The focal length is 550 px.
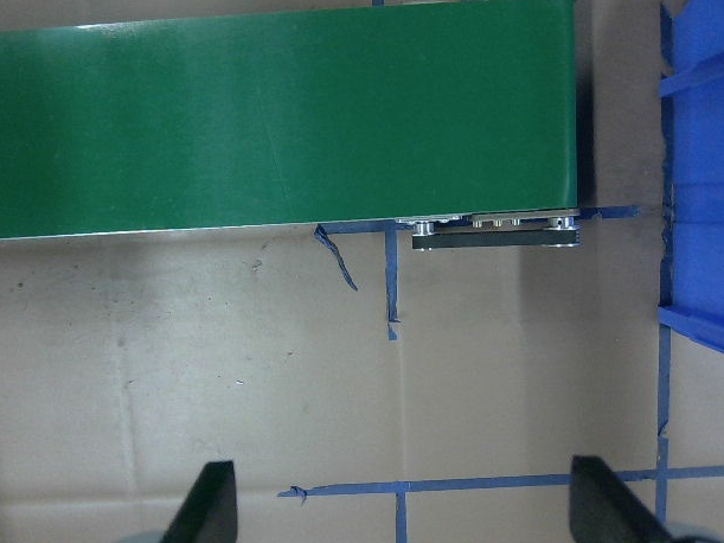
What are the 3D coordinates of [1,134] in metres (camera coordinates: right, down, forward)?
(-0.267, -0.102, 0.406)

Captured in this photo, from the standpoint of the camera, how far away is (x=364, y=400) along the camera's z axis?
0.500 metres

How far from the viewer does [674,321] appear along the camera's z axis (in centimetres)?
45.7

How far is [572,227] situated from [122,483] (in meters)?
0.456

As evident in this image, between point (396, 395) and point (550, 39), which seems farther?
point (396, 395)

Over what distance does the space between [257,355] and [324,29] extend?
0.277 meters

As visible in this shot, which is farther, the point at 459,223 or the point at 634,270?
the point at 634,270

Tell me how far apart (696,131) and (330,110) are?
0.285m

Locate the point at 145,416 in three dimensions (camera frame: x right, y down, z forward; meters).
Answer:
(-0.199, 0.133, 0.505)

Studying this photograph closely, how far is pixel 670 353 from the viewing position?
0.491 meters

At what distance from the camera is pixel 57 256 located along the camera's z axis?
0.487 metres

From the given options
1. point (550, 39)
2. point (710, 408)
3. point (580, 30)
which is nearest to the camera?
point (550, 39)

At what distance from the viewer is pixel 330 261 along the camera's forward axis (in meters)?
0.485

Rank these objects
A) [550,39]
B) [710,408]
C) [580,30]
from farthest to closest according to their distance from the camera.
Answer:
[710,408] > [580,30] > [550,39]

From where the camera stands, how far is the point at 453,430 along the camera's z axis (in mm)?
502

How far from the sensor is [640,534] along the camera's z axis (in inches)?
4.33

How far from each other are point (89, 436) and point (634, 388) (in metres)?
0.500

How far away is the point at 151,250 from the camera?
0.486m

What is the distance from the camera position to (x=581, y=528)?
0.139m

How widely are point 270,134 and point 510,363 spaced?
0.935ft

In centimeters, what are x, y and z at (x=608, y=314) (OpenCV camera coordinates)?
(21.7, 3.8, 48.8)

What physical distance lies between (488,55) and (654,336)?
28.7 centimetres

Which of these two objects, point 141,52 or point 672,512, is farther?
point 672,512
